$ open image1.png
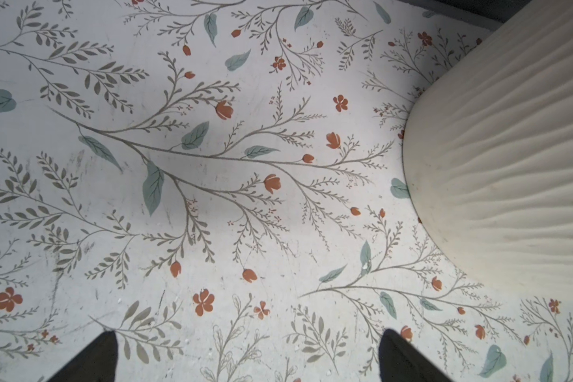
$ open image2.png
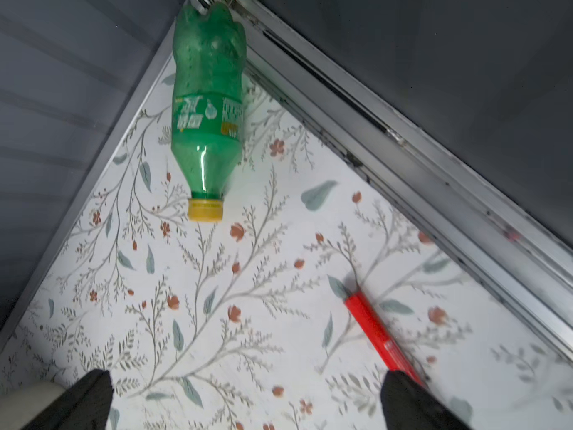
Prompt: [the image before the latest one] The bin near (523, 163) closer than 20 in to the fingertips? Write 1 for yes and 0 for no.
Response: 1

